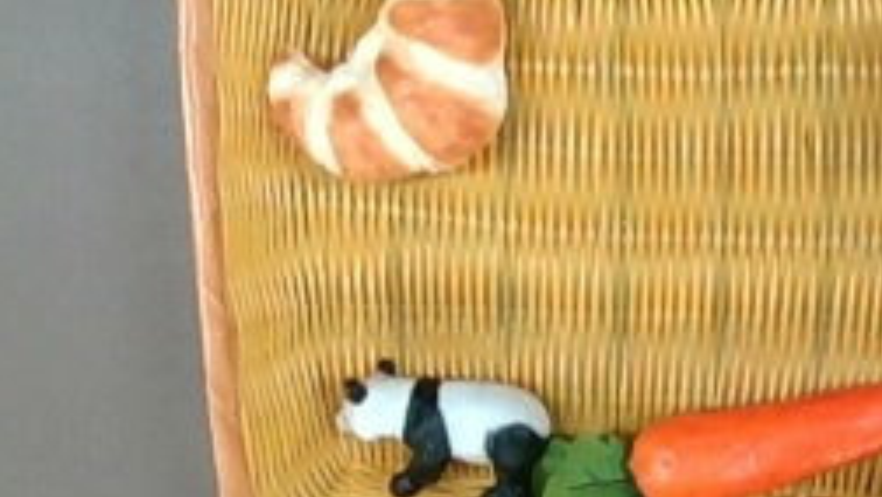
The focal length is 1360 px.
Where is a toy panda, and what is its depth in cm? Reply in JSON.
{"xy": [495, 425], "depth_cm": 56.3}
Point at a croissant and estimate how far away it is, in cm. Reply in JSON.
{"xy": [411, 106], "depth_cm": 52.4}
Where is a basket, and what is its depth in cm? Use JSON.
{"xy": [722, 211], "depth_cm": 57.2}
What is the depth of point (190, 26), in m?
0.515
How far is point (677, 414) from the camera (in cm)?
58.7
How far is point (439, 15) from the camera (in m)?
0.519
